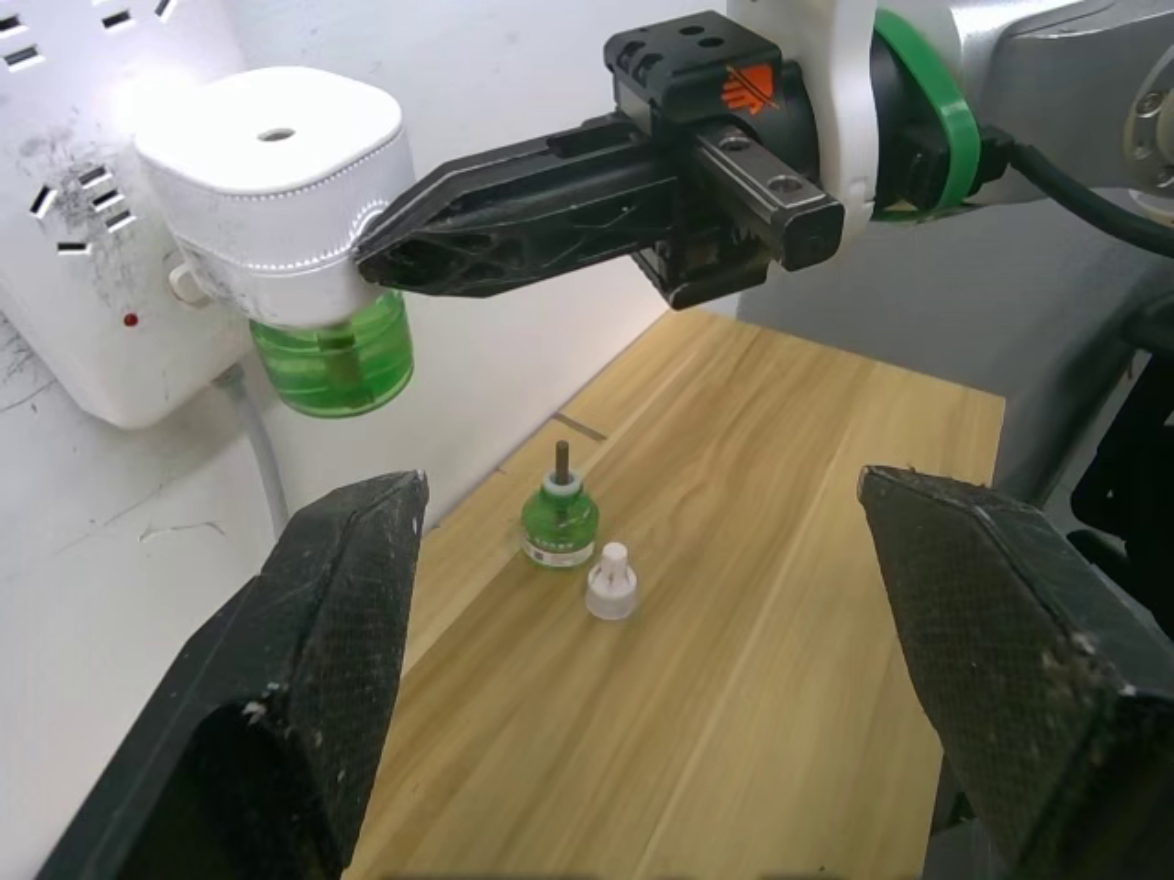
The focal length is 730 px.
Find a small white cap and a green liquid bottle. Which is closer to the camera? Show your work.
Small white cap: pixel (609, 583), depth ≈ 37.9 cm
Green liquid bottle: pixel (332, 358), depth ≈ 19.3 cm
Compare the depths: 19.3 < 37.9
Answer: green liquid bottle
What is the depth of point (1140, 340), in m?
0.895
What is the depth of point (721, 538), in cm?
43.9
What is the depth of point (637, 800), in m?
0.307
